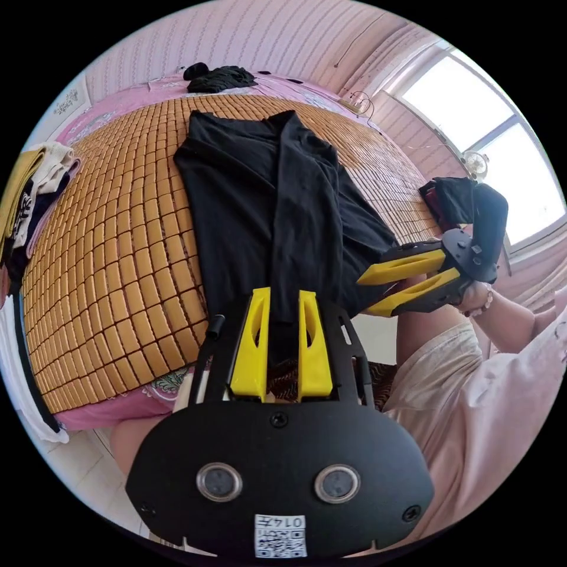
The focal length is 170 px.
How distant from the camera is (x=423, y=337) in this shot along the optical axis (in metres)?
0.257

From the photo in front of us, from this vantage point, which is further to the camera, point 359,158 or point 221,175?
point 359,158

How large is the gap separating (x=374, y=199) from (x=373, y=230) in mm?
133

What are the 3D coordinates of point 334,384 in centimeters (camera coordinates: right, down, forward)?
(2.0, 4.0, 6.1)

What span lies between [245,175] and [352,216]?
0.674ft

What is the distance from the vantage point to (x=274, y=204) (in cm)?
23.3

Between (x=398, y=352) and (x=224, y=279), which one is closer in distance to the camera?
(x=224, y=279)

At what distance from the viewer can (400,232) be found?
1.165ft

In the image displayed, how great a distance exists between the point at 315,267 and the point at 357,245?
0.100 m

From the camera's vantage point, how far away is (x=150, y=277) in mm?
159

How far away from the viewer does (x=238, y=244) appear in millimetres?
199

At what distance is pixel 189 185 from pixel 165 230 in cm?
7.6

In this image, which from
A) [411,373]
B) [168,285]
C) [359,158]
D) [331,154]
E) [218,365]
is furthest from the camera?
[359,158]

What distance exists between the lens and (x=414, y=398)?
17.4 centimetres

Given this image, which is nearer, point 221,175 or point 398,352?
point 221,175

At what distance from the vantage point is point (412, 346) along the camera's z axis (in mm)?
270

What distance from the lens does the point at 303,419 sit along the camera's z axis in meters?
0.045

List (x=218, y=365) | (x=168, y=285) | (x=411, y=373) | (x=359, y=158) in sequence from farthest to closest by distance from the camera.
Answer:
(x=359, y=158) → (x=411, y=373) → (x=168, y=285) → (x=218, y=365)

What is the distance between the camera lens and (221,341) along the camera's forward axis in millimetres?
78

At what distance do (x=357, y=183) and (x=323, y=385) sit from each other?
45.1 cm

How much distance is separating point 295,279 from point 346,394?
0.169 m

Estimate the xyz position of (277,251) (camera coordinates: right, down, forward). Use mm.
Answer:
(-11, -51, 218)

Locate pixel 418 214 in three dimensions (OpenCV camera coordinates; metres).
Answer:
(0.480, -0.270, 0.451)
